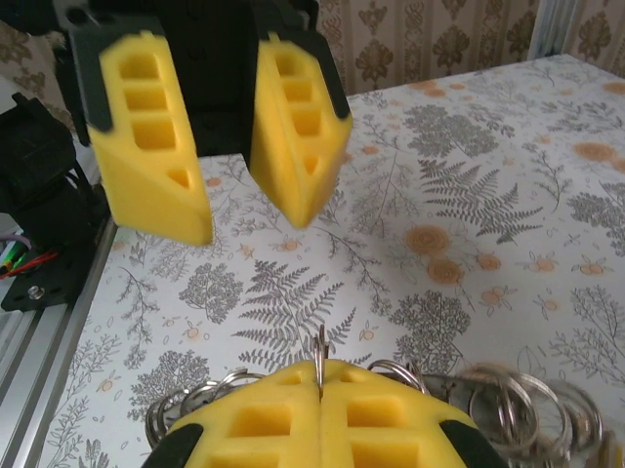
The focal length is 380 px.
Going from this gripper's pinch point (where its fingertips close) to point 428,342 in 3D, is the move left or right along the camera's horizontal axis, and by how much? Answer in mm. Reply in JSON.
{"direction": "right", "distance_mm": 82}

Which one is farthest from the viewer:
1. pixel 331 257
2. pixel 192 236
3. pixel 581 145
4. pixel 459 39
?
pixel 459 39

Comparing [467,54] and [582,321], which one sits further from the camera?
[467,54]

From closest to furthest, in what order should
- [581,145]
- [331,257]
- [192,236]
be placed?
1. [192,236]
2. [331,257]
3. [581,145]

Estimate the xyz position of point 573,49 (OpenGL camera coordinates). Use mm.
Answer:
(452, 323, -660)

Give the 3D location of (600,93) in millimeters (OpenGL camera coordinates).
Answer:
(394, 195, -522)

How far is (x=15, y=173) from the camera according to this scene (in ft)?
1.08

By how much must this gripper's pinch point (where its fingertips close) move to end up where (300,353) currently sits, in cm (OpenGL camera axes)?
(-1.3, -5.5, -19.5)

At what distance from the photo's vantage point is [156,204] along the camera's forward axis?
102mm

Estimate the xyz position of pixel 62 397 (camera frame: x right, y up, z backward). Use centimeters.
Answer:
(-19.2, -12.5, -28.7)

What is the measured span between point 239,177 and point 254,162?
1.095 feet

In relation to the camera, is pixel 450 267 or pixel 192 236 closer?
pixel 192 236

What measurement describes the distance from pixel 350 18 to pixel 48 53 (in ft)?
1.57

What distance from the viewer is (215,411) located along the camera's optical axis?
2.64 inches

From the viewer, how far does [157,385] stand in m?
0.28

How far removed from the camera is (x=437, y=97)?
0.57 m

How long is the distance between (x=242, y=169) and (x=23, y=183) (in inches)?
9.24

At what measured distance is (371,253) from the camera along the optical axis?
1.165ft

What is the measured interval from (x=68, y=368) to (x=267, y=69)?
305 mm

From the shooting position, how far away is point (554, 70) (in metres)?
0.59

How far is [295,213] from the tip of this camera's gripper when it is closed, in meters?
0.05

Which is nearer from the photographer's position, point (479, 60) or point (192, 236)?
point (192, 236)

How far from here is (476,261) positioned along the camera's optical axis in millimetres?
331

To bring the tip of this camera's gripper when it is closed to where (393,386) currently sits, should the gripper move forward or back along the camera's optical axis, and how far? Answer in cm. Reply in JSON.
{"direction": "back", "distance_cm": 1.8}

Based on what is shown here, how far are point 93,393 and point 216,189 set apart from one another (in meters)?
0.26

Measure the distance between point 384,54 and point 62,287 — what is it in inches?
23.89

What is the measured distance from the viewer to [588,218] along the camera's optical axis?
350 millimetres
